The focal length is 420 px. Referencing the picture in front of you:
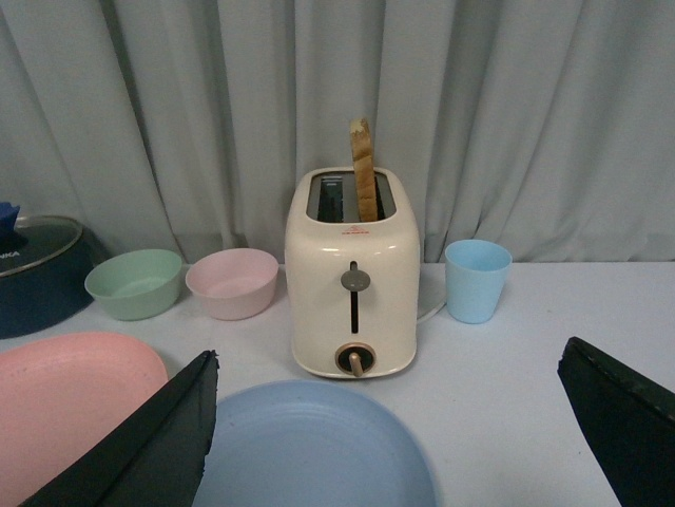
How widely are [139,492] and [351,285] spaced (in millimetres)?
274

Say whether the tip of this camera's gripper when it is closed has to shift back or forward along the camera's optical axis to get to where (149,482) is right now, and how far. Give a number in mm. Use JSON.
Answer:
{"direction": "back", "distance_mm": 27}

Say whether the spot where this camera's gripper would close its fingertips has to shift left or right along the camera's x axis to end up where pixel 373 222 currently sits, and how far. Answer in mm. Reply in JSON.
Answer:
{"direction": "right", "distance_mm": 25}

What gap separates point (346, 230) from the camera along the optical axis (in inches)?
14.81

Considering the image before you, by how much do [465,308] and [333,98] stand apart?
0.289 m

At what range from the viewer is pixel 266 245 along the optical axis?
59.9 cm

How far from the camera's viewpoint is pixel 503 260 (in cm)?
48.9

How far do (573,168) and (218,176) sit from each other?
17.75 inches

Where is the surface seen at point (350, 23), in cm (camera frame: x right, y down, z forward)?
(1.3, -24.8, 44.1)

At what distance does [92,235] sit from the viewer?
0.593 meters

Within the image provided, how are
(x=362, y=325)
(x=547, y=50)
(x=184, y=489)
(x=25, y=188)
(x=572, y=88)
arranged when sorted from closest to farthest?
1. (x=184, y=489)
2. (x=362, y=325)
3. (x=547, y=50)
4. (x=572, y=88)
5. (x=25, y=188)

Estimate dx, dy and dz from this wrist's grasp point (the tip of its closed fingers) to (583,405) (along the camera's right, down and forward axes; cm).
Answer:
(4.5, 0.9, -1.1)

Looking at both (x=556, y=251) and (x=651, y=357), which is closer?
(x=651, y=357)

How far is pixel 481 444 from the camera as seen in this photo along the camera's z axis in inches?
14.51

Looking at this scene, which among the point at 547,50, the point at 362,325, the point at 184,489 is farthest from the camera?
the point at 547,50

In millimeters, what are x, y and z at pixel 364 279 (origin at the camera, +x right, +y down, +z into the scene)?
(21, 17, 346)

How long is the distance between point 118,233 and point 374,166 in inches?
14.66

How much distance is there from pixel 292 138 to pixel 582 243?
434 mm

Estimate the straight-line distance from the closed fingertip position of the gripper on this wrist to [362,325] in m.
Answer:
0.289

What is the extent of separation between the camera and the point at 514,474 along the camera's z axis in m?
0.344

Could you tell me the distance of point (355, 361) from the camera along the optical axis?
39.1 centimetres

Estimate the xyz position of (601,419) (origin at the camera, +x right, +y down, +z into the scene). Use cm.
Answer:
(5.3, 3.2, 8.4)

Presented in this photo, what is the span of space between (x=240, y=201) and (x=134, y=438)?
50.9 cm

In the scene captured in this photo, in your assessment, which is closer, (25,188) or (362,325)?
(362,325)

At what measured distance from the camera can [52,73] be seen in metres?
0.468

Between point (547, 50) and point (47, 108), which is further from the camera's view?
point (47, 108)

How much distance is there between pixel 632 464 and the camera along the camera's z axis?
0.253ft
